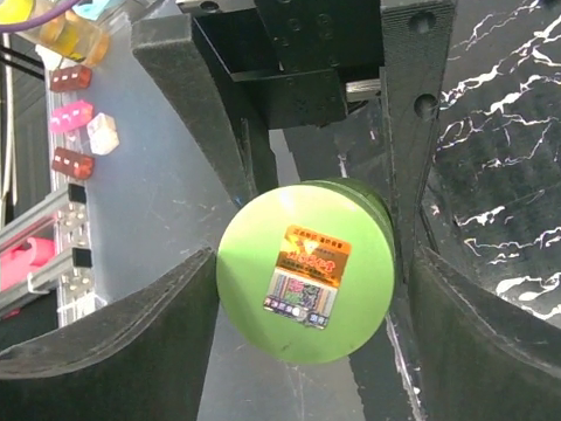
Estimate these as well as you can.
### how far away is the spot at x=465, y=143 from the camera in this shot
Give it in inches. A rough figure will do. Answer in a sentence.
Looking through the camera, the spot at x=465, y=143 is about 19 in away.

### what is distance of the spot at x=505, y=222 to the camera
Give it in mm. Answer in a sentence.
The depth of the spot at x=505, y=222 is 446 mm.

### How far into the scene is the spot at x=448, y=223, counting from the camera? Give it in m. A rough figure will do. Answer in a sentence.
Looking through the camera, the spot at x=448, y=223 is about 0.48 m away.

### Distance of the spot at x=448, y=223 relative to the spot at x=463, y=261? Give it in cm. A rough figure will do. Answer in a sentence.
The distance separating the spot at x=463, y=261 and the spot at x=448, y=223 is roughly 4 cm.

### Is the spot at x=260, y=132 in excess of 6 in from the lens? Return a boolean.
true

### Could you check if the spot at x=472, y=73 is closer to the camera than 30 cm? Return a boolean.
false

